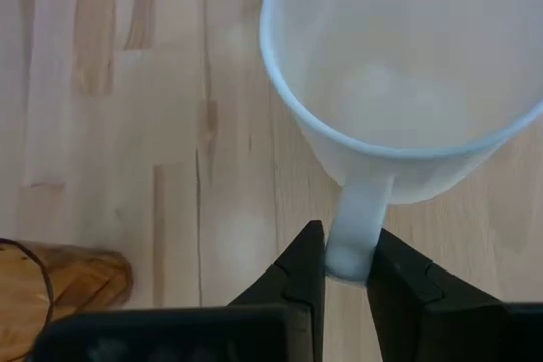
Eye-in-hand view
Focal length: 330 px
1. Looking at the handle at pixel (357, 224), how wide is it, in centimeters?
1.3
2. Need the handle at pixel (357, 224)'s length. Measure in centimeters.
3.0
